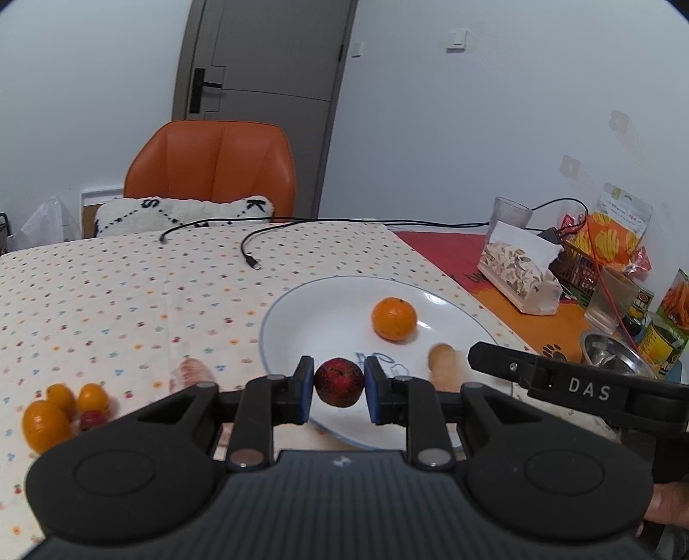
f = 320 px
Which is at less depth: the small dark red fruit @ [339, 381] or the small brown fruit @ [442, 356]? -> small dark red fruit
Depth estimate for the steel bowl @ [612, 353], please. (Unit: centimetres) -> 28.9
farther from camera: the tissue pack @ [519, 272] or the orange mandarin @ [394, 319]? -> tissue pack
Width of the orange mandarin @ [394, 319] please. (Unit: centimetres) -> 4.4
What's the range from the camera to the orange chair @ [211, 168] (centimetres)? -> 78.9
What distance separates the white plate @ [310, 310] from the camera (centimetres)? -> 29.0
